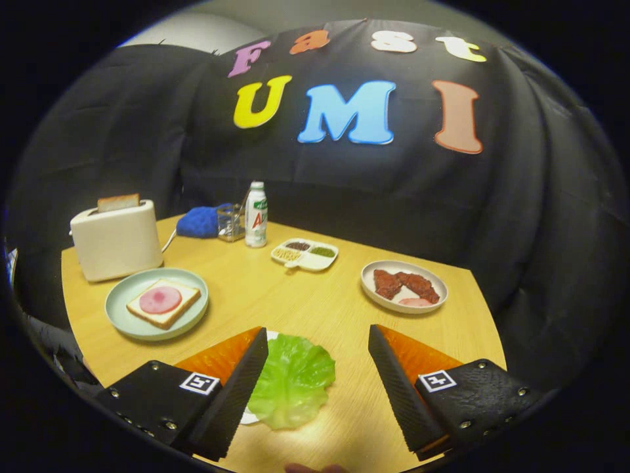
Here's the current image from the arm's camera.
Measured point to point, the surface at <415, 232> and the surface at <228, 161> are 945 mm apart.
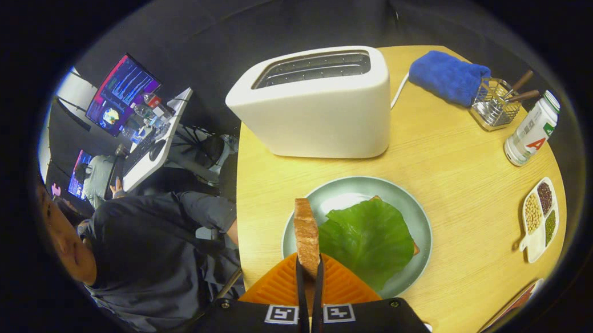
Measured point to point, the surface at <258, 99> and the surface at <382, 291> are 339 mm apart.
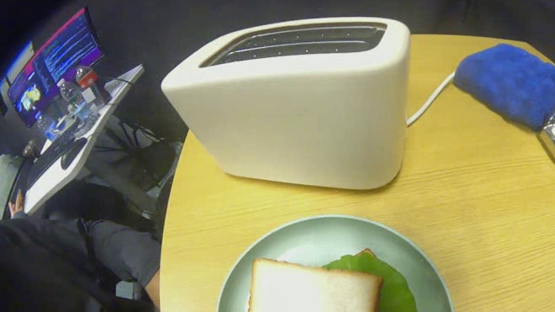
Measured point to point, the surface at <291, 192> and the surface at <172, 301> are 222 mm apart.
